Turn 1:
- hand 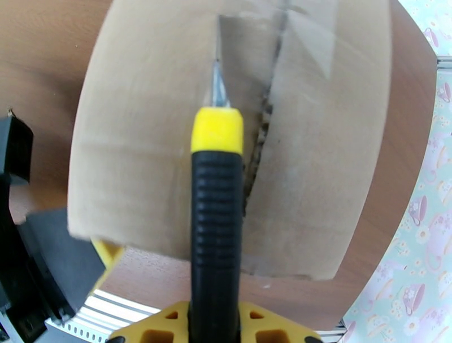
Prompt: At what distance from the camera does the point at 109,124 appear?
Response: 7.1cm.

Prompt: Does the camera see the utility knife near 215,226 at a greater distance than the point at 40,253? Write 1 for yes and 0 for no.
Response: 0

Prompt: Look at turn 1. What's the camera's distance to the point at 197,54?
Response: 6.7cm.

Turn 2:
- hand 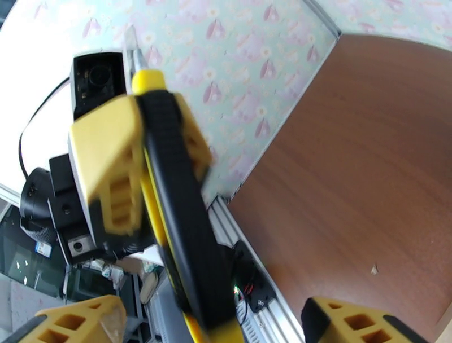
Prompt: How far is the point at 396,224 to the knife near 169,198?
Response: 38.6cm.

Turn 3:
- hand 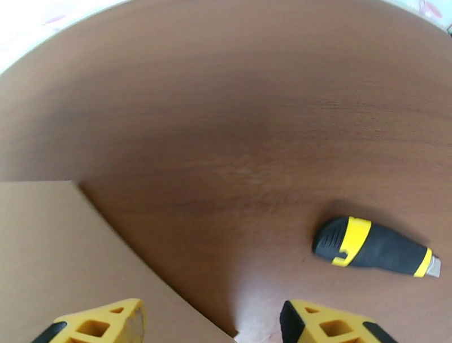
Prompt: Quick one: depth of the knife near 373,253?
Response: 15.5cm.

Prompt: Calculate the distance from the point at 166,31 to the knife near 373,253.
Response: 29.1cm.

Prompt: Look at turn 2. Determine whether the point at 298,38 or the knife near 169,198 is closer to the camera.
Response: The knife near 169,198.

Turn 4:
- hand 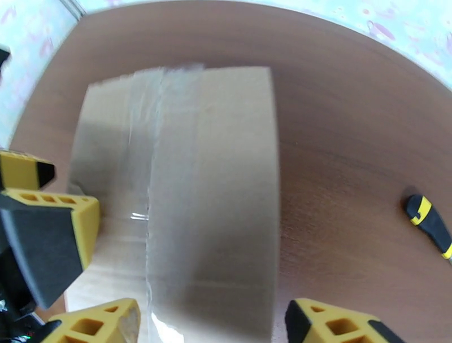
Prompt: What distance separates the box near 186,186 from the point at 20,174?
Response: 15.7cm.

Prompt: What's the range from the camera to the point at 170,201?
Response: 12.1cm.

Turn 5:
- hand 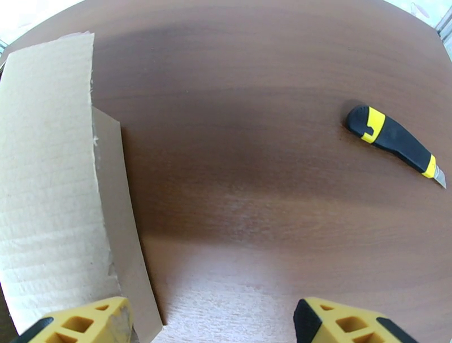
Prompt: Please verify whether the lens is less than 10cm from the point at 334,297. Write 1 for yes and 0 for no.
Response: 0

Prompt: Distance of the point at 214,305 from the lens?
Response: 21.6cm.

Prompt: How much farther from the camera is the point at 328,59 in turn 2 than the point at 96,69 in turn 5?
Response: 31.5cm.

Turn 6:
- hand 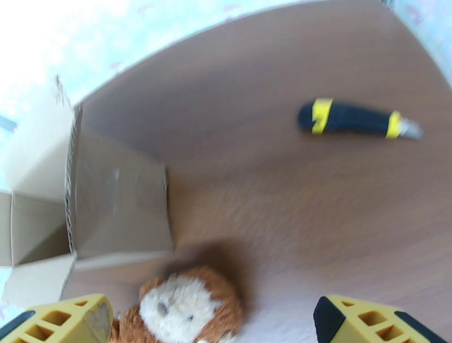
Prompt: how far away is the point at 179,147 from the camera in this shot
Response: 35.6cm.

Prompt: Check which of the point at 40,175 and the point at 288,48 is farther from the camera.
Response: The point at 288,48.

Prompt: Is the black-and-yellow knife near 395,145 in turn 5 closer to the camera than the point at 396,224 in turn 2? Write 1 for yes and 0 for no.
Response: 1

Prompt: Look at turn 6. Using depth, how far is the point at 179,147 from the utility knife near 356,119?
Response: 25.5cm.

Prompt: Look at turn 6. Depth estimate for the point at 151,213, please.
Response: 29.5cm.

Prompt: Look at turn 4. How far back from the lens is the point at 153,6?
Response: 37.6cm.

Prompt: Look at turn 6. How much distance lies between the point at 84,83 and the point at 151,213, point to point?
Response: 50.8cm.

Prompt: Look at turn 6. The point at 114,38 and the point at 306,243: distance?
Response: 57.1cm.

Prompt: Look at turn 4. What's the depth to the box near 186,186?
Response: 12.1cm.

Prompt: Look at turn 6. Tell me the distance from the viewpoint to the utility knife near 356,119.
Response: 24.4cm.

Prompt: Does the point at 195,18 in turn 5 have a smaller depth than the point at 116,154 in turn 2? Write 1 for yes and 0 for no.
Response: 0

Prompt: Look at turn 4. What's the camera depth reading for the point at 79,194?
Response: 13.3cm.

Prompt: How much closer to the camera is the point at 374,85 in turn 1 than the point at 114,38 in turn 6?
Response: 35.5cm.

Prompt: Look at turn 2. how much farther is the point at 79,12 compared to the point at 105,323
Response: 33.0cm.

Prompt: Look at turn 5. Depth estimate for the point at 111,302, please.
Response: 7.9cm.

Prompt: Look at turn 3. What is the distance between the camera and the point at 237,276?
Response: 19.2cm.

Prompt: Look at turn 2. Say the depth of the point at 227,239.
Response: 64.8cm.

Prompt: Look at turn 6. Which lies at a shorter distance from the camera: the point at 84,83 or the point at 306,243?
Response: The point at 306,243.

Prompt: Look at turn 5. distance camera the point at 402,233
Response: 19.7cm.

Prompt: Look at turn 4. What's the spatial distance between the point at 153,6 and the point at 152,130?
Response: 44.8cm.

